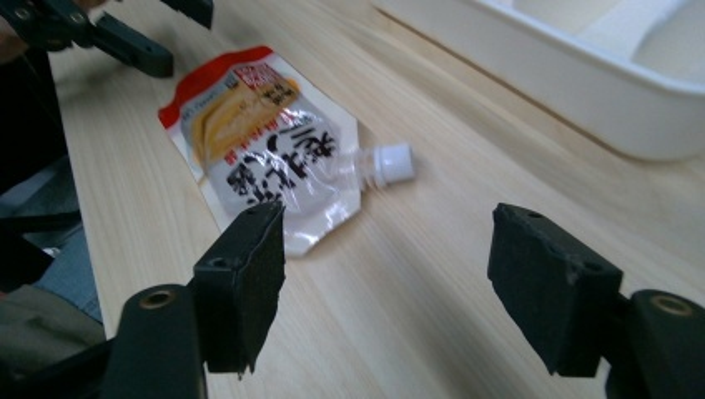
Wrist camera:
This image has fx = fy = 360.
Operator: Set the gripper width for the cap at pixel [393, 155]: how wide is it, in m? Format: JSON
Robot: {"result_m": 0.017}
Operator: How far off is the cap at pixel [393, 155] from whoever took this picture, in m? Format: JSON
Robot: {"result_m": 0.172}
